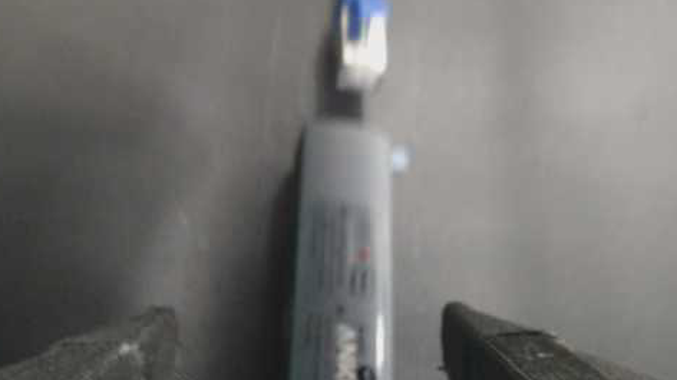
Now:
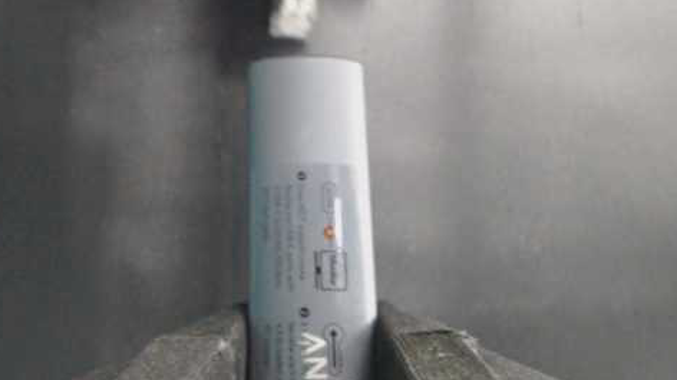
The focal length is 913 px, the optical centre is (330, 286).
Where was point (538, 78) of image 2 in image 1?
[605, 106]
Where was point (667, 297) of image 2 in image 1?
out of view
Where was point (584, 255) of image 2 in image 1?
[668, 283]
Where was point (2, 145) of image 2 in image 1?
[32, 121]
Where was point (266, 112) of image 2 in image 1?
moved
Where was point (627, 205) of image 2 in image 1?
out of view
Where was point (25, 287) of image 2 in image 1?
[42, 267]
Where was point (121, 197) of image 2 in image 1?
[161, 181]
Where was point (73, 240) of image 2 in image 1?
[103, 221]
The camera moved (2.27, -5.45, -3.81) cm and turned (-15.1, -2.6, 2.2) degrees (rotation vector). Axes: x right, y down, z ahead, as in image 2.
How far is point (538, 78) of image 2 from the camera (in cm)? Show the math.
In image 1: (605, 106)
Lens distortion: small
Without the rotation = (605, 106) rotated by (15.1, 2.6, -2.2) degrees = (667, -183)
Parallax in y = -183 - 78 = -261 px
Pixels from centre = -183 - 286 = -469 px
Depth = (focal length · move down - pixels from centre · move ahead) / parallax = (913 · (-5.45) - (-469) · (-3.81)) / (-261) = (-4975.85 - 1786.89) / (-261) = -6762.74 / (-261) = 25.9 cm
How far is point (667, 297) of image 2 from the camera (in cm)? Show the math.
In image 1: out of view, so can't triangulate
Depth ≈ 25.5 cm
